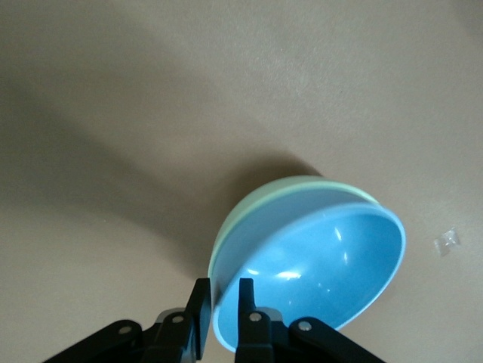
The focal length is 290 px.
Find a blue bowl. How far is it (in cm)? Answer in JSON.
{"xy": [319, 249], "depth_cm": 24.0}
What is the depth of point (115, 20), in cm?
17.1
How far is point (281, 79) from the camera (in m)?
0.202
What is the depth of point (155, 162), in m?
0.211
